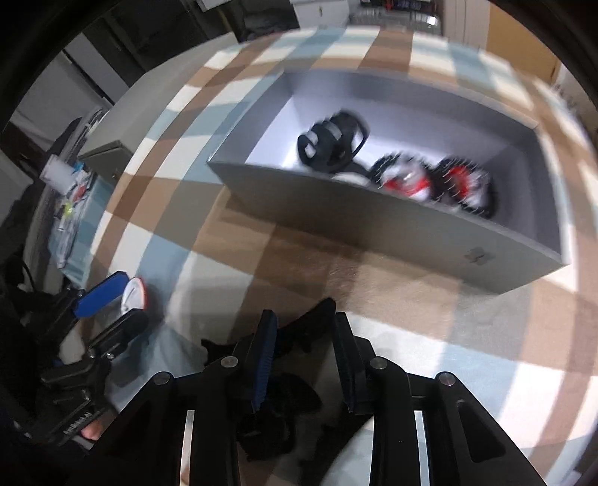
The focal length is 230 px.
Operator: Which has the larger distance to the camera, the spot at (395, 224) or the spot at (248, 227)?
Robot: the spot at (248, 227)
Operator: What is the range offset of the spot at (144, 235) behind the spot at (301, 271)? Report lengths in cm. Round it.
Robot: 5 cm
Operator: For this image, determine the depth of the grey box seen at (374, 221). Report lengths in cm. Round it.
Robot: 10 cm
Operator: Please determine how far apart the grey box seen at (374, 221) and the spot at (311, 119) are. Report lengths in cm. Round it.
Robot: 12 cm
Operator: How much distance separates the camera from the spot at (377, 236)? Report lengths in cm. Round it.
Robot: 11 cm
